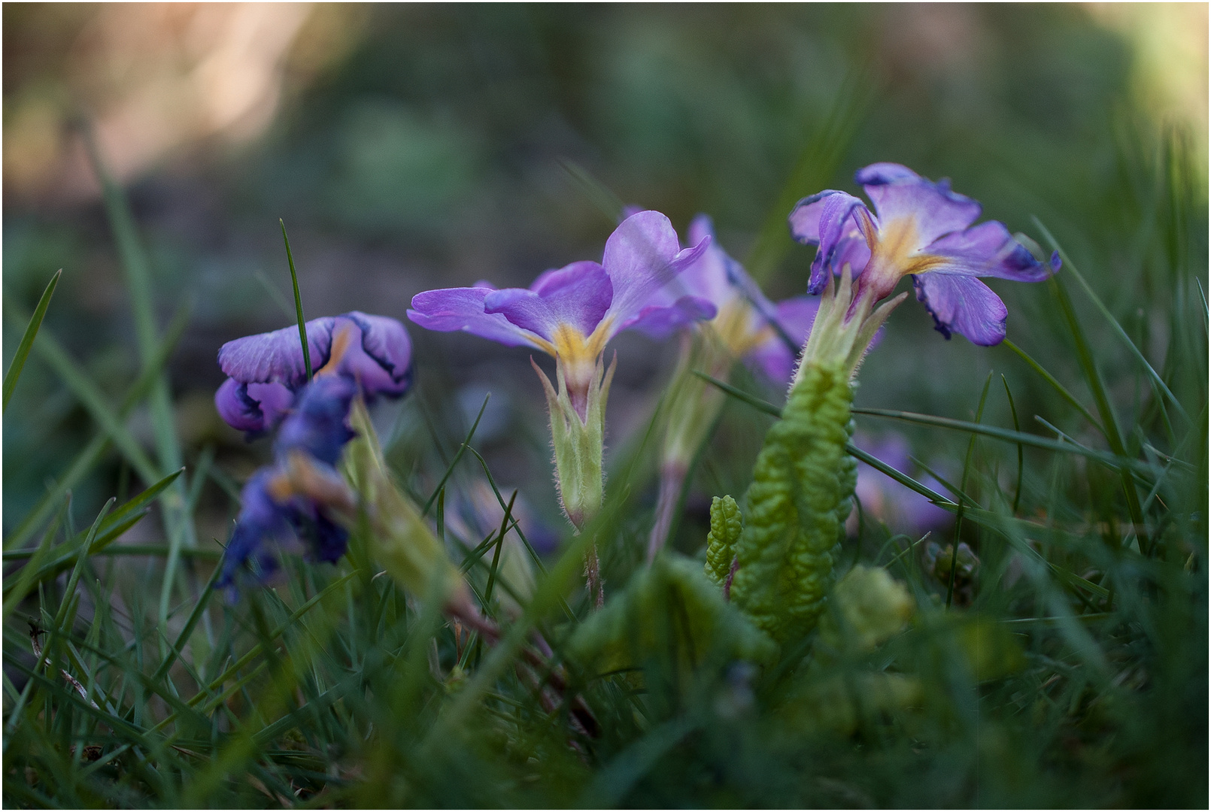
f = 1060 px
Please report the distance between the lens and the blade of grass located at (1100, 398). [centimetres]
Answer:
11.0cm.
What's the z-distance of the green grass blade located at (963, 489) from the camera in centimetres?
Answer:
10.6cm.
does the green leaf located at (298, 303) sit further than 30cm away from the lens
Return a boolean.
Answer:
False
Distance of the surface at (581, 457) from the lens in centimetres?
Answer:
10.7cm.
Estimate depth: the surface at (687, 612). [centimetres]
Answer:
9.2cm.
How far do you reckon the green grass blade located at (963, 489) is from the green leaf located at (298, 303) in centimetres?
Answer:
6.9cm.
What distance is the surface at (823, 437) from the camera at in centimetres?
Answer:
9.5cm.
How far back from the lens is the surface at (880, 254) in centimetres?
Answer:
10.8cm.
